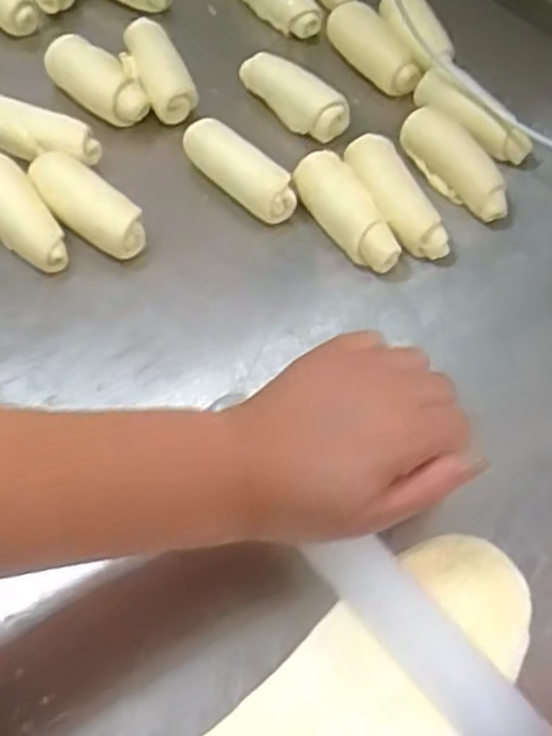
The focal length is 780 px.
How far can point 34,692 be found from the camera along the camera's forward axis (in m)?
0.355

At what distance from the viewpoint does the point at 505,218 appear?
0.528 meters

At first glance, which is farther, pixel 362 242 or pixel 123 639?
pixel 362 242

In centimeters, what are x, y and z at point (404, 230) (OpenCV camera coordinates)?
(8.2, -8.7, 49.1)

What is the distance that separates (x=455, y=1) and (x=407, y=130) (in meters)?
0.252

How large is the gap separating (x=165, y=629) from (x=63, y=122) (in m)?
0.333

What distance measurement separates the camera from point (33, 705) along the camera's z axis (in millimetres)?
352

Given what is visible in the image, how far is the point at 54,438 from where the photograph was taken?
0.284 meters

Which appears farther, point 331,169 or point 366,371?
point 331,169

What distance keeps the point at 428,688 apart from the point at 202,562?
0.398 ft

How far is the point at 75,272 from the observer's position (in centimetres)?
49.7

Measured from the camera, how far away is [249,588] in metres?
0.381

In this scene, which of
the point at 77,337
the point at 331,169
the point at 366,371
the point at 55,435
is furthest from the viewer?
the point at 331,169

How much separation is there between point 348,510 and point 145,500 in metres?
0.086

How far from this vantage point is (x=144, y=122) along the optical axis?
1.877 feet

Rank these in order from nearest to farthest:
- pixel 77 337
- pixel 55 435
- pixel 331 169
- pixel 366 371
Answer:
1. pixel 55 435
2. pixel 366 371
3. pixel 77 337
4. pixel 331 169

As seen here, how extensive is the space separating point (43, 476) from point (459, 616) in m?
0.205

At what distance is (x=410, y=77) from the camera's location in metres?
0.585

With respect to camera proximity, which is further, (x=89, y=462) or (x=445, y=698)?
(x=445, y=698)

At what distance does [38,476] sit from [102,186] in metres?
0.265

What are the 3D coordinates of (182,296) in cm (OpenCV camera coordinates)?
(-5.9, -4.5, 49.3)

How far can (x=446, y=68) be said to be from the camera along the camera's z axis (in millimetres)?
560

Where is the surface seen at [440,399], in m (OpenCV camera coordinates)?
(0.075, 0.014, 0.355)
